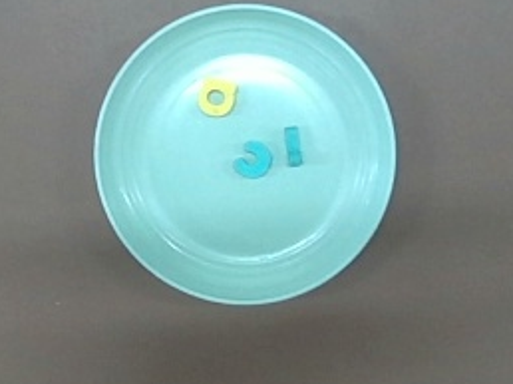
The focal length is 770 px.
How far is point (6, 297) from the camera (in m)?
0.55
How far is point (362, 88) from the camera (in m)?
0.50
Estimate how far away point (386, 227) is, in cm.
53.1
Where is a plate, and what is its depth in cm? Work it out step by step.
Pixel: (243, 130)
Edge pixels: (245, 4), (245, 303)
Apparent span = 303 - 4 = 299 px
True span ≈ 19.6 cm
Depth = focal length · true span / apparent span = 770 · 19.6 / 299 = 50.5 cm
